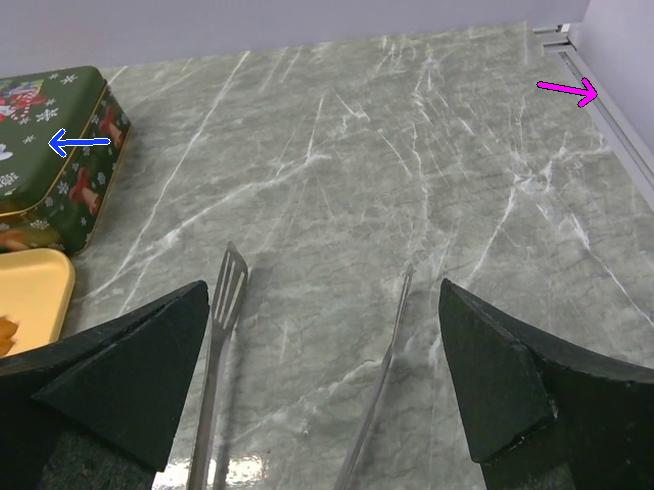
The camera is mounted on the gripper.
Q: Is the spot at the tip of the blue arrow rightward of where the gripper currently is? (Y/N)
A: N
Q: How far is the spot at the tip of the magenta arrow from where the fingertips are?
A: 15.5 inches
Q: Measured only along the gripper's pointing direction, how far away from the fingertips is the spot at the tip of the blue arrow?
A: 6.4 inches
